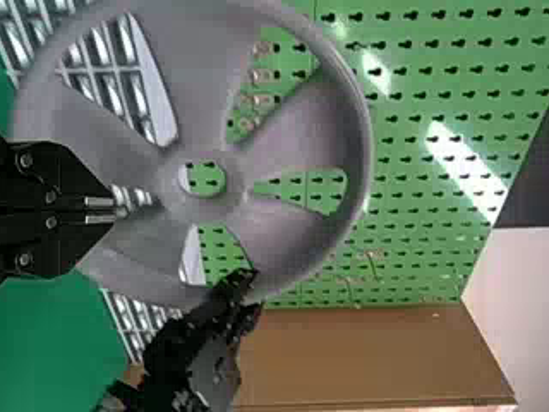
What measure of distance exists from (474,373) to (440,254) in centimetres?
33.2

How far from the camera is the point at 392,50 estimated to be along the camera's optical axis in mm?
706

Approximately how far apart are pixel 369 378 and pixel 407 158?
591 mm

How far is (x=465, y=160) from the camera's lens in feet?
2.807

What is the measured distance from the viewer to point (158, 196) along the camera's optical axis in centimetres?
29.8

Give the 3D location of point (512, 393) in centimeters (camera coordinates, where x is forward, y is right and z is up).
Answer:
(99.5, 62.7, -49.6)

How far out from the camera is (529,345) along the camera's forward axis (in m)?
1.426

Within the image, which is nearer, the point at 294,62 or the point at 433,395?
the point at 294,62

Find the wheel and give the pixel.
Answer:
(283, 143)

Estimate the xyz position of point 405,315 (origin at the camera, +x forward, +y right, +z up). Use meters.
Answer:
(1.145, 0.400, -0.333)

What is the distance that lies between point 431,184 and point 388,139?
0.553 ft

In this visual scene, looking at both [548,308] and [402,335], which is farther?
[548,308]

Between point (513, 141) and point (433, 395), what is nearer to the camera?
point (513, 141)

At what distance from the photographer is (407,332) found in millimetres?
1105

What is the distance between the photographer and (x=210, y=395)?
0.990 ft

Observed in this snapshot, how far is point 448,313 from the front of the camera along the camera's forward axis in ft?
3.778

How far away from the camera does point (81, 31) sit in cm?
23.5

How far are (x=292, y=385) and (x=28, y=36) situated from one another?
0.949 m
